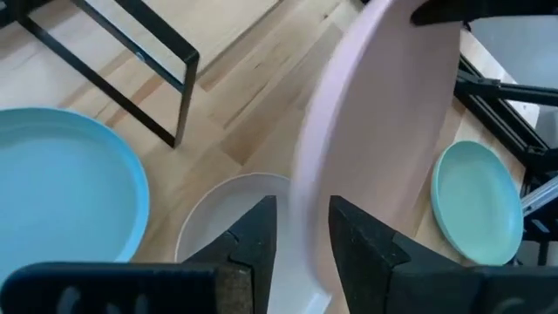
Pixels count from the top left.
Could you tell me how far to the left or right the light blue plate at pixel <60, 192> is from the fingers? Tell me briefly.
Answer: Best guess: 22.1cm to the left.
How far ahead along the tool axis is the light blue plate at pixel <60, 192> from the TCP? Answer in a sentence.
Answer: It's 14.3cm.
